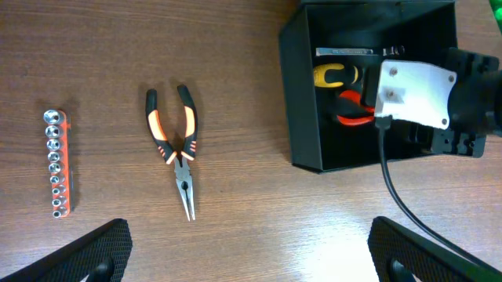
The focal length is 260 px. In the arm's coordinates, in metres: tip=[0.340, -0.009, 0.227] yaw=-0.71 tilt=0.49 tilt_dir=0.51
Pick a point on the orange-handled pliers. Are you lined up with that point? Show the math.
Orange-handled pliers: at (169, 153)
Spot straight below the gripper: (217, 168)
Error right in the image ≈ -0.056 m
Error up in the image ≈ 0.019 m
Image right, in the arm's axes = (cos(yaw), sin(yaw)) = (cos(-0.71), sin(-0.71)) = (0.758, -0.652)
Image up, in the arm's axes = (-sin(yaw), cos(yaw)) = (0.652, 0.758)
Move = error right * image right + error up * image up = -0.056 * (0.758, -0.652) + 0.019 * (0.652, 0.758) = (-0.030, 0.051) m
Goal = tip + move = (0.340, -0.009) + (-0.030, 0.051) = (0.310, 0.042) m
Length of the move = sqrt((-0.030)^2 + 0.051^2) = 0.059 m
Lined up (within 0.02 m)? 0.059 >= 0.02, so no
